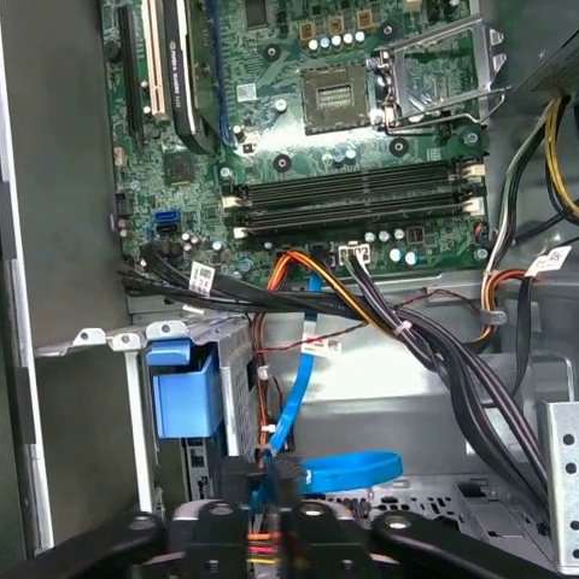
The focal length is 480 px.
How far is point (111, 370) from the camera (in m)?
0.321
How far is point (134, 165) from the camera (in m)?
0.340
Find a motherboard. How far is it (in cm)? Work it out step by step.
Location: (279, 126)
Endpoints: (113, 142), (486, 142)
Size in pixels = 486 - 113 = 373 px
Physical size ≈ 24.8 cm
Depth = focal length × physical size / size in pixels = 480 × 24.8 / 373 = 31.9 cm
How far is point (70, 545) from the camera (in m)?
0.098
